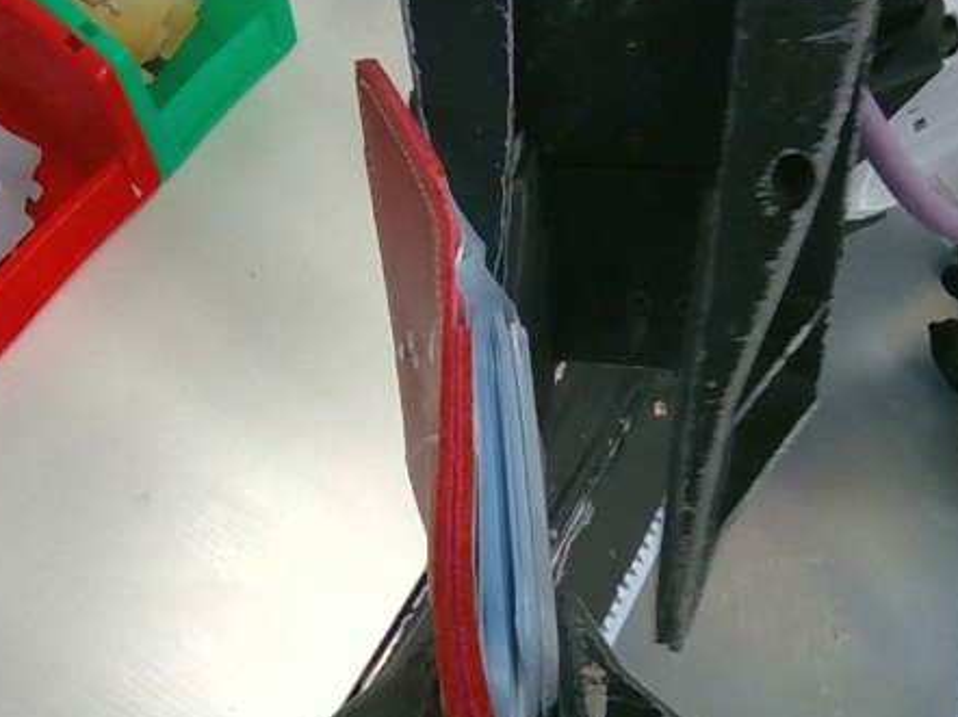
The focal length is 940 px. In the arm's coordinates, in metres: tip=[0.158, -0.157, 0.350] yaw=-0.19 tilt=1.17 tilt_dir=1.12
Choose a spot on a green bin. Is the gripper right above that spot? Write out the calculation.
Green bin: pixel (239, 44)
Spot straight below the gripper: (136, 669)
Gap right in the image ≈ 0.018 m
Gap up in the image ≈ 0.311 m
Image right, in the arm's axes = (cos(yaw), sin(yaw)) = (cos(-0.19), sin(-0.19)) = (0.982, -0.189)
Image up, in the arm's axes = (-sin(yaw), cos(yaw)) = (0.189, 0.982)
Move = gap right · image right + gap up · image up = 0.018 · (0.982, -0.189) + 0.311 · (0.189, 0.982) = (0.076, 0.302) m
Goal = tip + move = (0.158, -0.157) + (0.076, 0.302) = (0.234, 0.145) m
Length of the move = √(0.076² + 0.302²) = 0.311 m
Lined up (within 0.02 m)? 0.311 ≥ 0.02, so no
